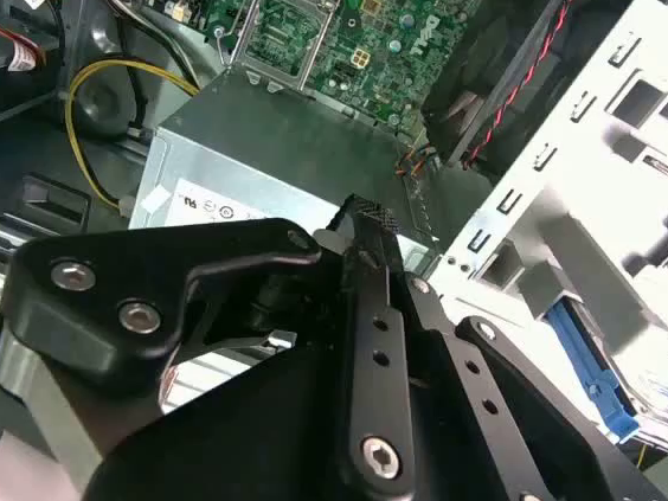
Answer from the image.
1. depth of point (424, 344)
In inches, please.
4.2 in.
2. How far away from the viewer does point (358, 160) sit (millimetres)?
280 mm.
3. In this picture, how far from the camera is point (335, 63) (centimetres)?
31.6 cm.
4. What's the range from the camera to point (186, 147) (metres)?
0.206 m.
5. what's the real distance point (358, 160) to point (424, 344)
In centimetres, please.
18.9 cm.
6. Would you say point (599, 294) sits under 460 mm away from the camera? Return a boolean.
True
